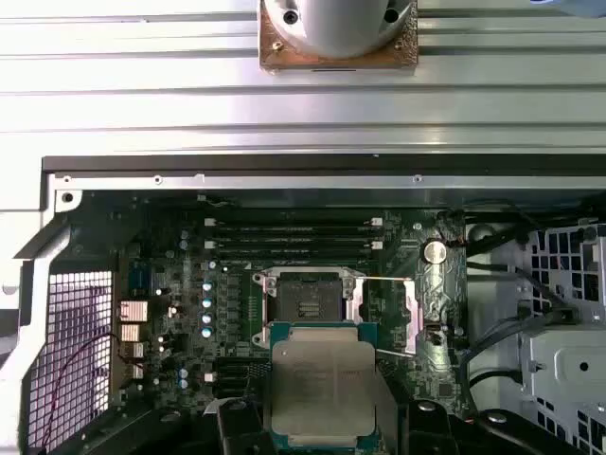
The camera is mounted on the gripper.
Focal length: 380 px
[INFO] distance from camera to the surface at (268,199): 33 cm.
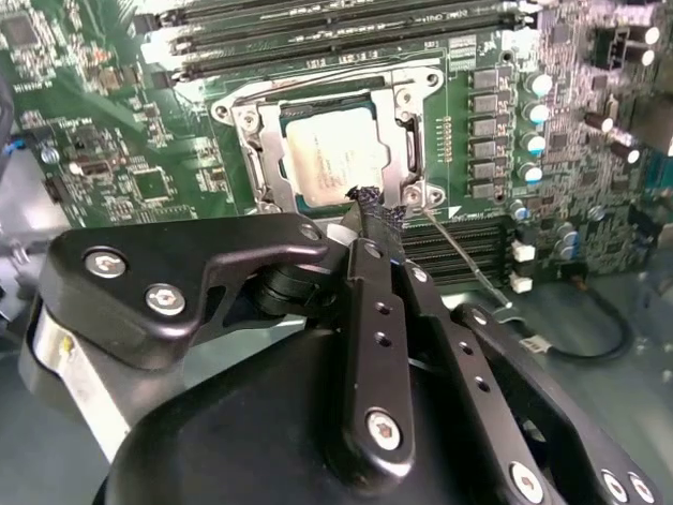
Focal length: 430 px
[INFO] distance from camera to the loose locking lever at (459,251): 22 cm.
